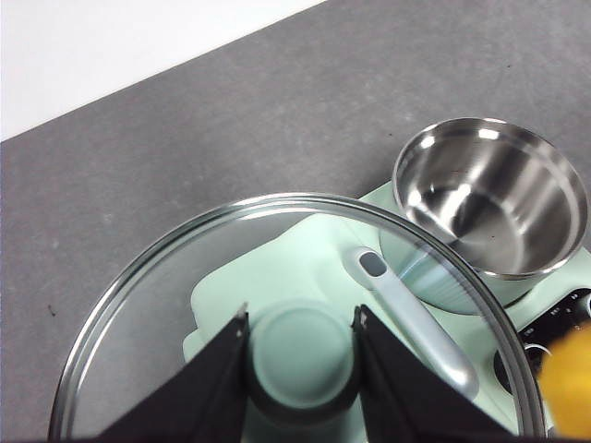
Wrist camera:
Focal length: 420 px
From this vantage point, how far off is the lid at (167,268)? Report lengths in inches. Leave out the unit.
6.5
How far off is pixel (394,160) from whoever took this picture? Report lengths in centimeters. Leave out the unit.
54.0
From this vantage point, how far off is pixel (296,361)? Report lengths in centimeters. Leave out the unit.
10.2
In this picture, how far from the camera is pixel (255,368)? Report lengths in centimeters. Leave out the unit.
10.1
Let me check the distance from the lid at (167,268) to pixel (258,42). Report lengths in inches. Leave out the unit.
22.8
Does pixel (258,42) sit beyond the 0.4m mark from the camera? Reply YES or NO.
YES
